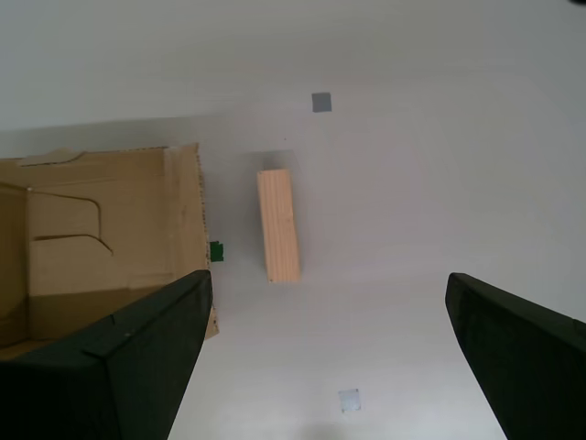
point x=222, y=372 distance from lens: 17.5 inches
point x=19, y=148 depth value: 18.4 inches
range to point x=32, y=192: 17.7 inches
